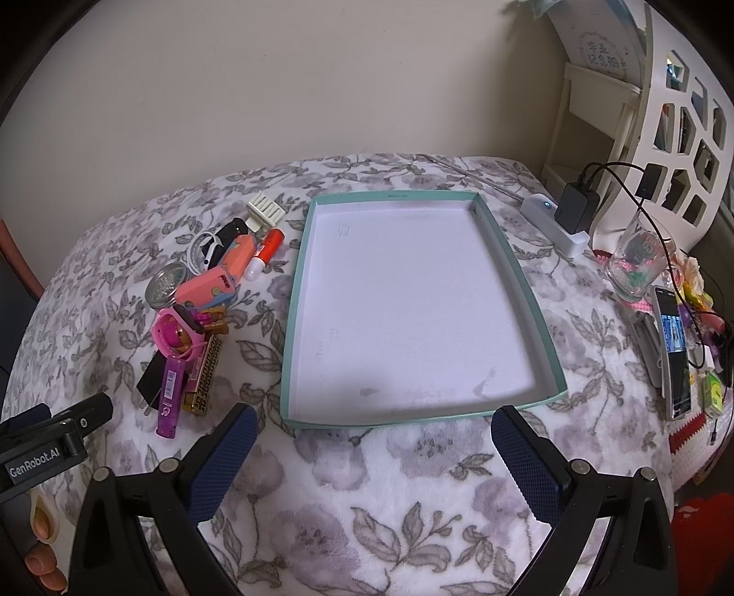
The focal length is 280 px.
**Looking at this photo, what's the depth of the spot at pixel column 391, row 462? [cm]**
approx. 19.8cm

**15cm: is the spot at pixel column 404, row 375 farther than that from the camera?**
yep

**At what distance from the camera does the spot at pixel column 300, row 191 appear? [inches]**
approx. 16.4in

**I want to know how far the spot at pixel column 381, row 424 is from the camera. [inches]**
approx. 7.8in

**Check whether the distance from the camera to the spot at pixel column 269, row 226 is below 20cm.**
nope

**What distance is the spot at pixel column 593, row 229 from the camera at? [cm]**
approx. 32.8cm

